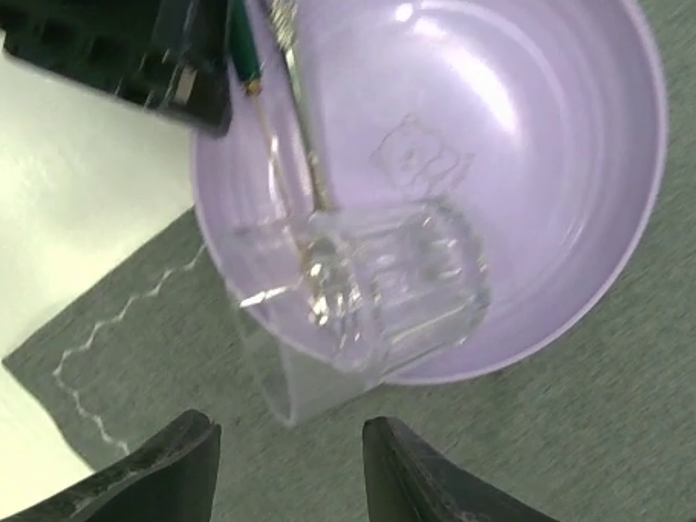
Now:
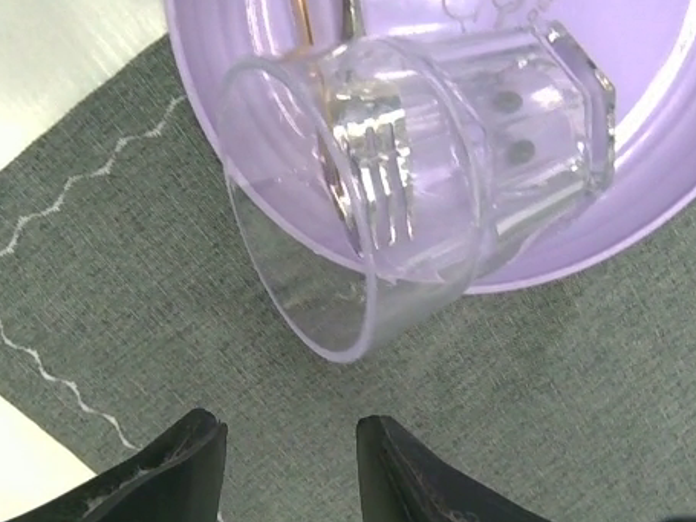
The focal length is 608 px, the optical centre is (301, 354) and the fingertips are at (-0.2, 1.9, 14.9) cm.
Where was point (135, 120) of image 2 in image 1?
[177, 258]
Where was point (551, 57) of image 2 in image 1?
[436, 223]
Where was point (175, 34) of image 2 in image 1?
[199, 205]
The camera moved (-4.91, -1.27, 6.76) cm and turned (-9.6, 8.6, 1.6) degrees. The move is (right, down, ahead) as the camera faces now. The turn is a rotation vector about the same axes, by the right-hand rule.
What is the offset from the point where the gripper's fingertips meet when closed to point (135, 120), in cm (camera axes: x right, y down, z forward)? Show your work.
Match in image 1: (177, 258)
Lens distortion: small
With the camera's turn undone = (177, 258) rotated by (9.6, -8.6, -1.6) degrees = (66, 148)
Parallax in x = 66 - 135 = -69 px
Pixels from centre = 66 - 301 = -235 px
Depth = (focal length * move right - pixels from centre * move ahead) / parallax = (608 * (-4.91) - (-235) * 6.76) / (-69) = (-2985.28 - (-1588.6)) / (-69) = -1396.68 / (-69) = 20.2 cm
Right of the camera = (x - centre x) * depth / focal length = (135 - 301) * 20.2 / 608 = -5.5 cm
Down from the camera = (y - centre y) * depth / focal length = (120 - 354) * 20.2 / 608 = -7.8 cm
From the fingertips = (right, down, depth) - fingertips = (-5.5, -7.8, 20.2) - (-0.2, 1.9, 14.9) = (-5.3, -9.7, 5.3) cm
If I closed now, would that point be between the fingertips? no
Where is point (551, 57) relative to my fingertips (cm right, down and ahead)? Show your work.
Match in image 1: (436, 223)
Lens distortion: small
With the camera's turn undone = (436, 223) rotated by (9.6, -8.6, -1.6) degrees = (342, 113)
Parallax in x = 342 - 551 = -209 px
Pixels from centre = 342 - 301 = 41 px
Depth = (focal length * move right - pixels from centre * move ahead) / parallax = (608 * (-4.91) - 41 * 6.76) / (-209) = (-2985.28 - 277.16) / (-209) = -3262.44 / (-209) = 15.6 cm
Right of the camera ~ 6.5 cm
Down from the camera ~ -7.8 cm
From the fingertips = (right, down, depth) - fingertips = (6.5, -7.8, 15.6) - (-0.2, 1.9, 14.9) = (6.7, -9.7, 0.7) cm
If I closed now, would that point be between the fingertips? no
